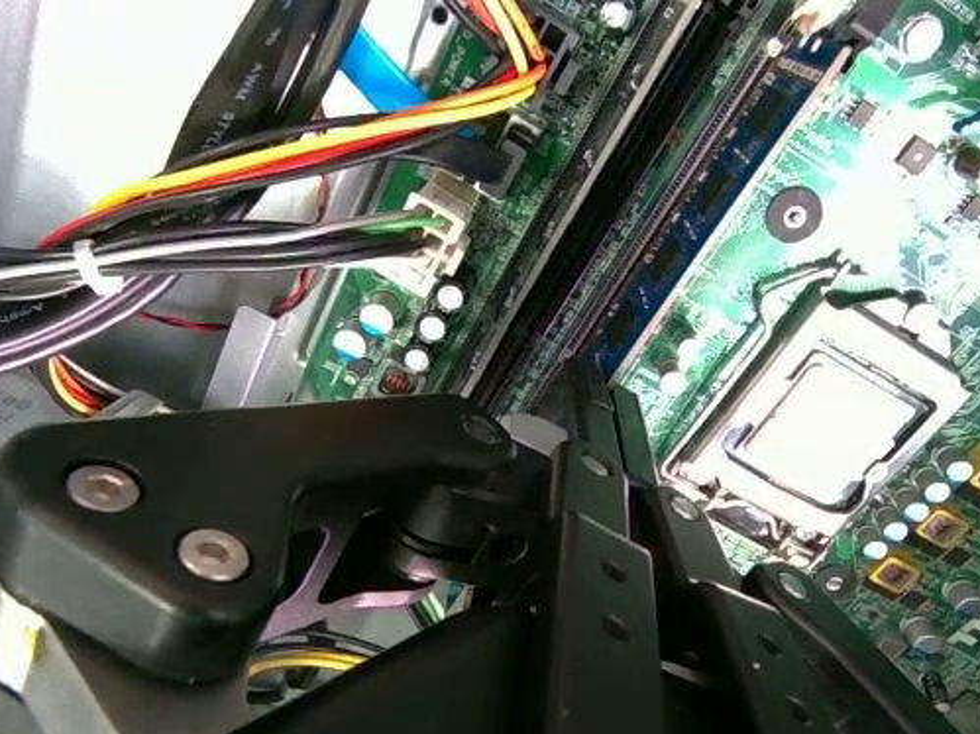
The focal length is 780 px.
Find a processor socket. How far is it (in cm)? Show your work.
Pixel: (851, 387)
Edges: (723, 521), (925, 302)
Apparent size = sqrt((925 - 723)^2 + (521 - 302)^2) = 298 px
Physical size ≈ 7.3 cm
Distance = focal length * physical size / apparent size = 780 * 7.3 / 298 = 19.1 cm
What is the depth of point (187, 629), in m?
0.07
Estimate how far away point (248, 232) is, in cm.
12.9
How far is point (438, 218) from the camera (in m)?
0.15
